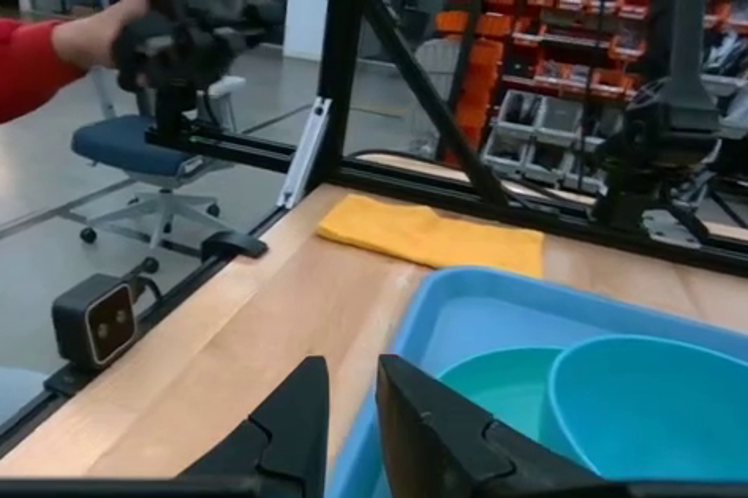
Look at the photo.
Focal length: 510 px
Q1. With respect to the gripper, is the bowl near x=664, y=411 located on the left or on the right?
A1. right

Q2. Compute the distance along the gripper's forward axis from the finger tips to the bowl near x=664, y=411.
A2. 12.0 cm

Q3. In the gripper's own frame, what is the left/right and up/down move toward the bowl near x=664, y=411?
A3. 17.1 cm right and 9.1 cm down

